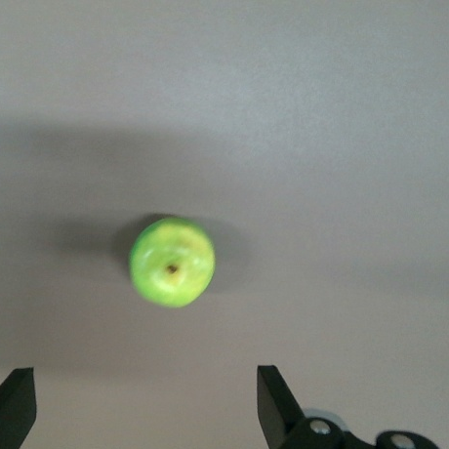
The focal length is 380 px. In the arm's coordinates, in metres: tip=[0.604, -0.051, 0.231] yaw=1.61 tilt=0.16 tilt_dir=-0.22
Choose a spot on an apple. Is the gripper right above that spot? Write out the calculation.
Apple: pixel (172, 254)
Going straight down, the gripper lands at: (165, 250)
Offset right in the picture ≈ 0.006 m
Offset up in the picture ≈ -0.002 m
Picture right, in the arm's axes = (cos(yaw), sin(yaw)) = (cos(1.61), sin(1.61)) = (-0.039, 0.999)
Picture up, in the arm's axes = (-sin(yaw), cos(yaw)) = (-0.999, -0.039)
Move = offset right * picture right + offset up * picture up = 0.006 * (-0.039, 0.999) + (-0.002) * (-0.999, -0.039) = (0.002, 0.006) m
Goal = tip + move = (0.604, -0.051) + (0.002, 0.006) = (0.606, -0.045) m
Distance to move = sqrt(0.002^2 + 0.006^2) = 0.006 m
Lined up (within 0.02 m)? 0.006 < 0.02, so yes
